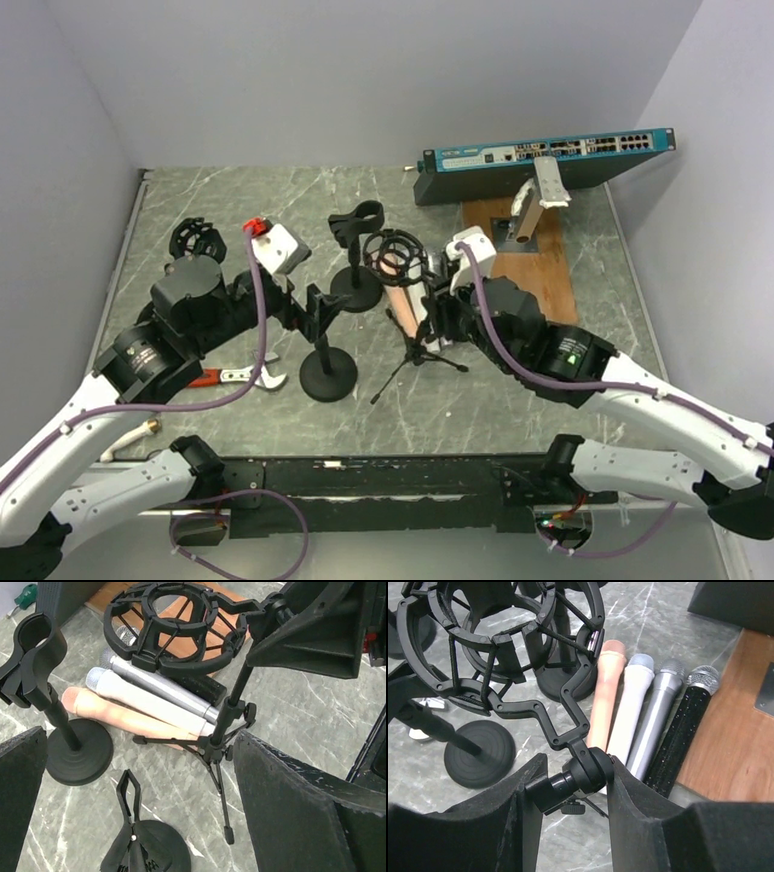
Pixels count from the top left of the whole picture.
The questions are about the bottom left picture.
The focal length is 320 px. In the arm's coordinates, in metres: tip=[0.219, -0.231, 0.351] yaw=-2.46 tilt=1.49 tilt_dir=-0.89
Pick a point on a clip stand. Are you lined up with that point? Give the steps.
Clip stand: at (44, 666)
Going straight down, the gripper lands at: (156, 853)
Offset right in the image ≈ -0.109 m
Offset up in the image ≈ 0.139 m
Image right, in the arm's axes = (cos(yaw), sin(yaw)) = (cos(-2.46), sin(-2.46)) = (-0.777, -0.630)
Image up, in the arm's axes = (-sin(yaw), cos(yaw)) = (0.630, -0.777)
Move = offset right × image right + offset up × image up = -0.109 × (-0.777, -0.630) + 0.139 × (0.630, -0.777) = (0.172, -0.039) m
New position = tip + move = (0.219, -0.231) + (0.172, -0.039) = (0.391, -0.270) m
Length of the move = √(0.172² + (-0.039)²) = 0.176 m
Lined up (within 0.02 m)? 0.176 ≥ 0.02, so no
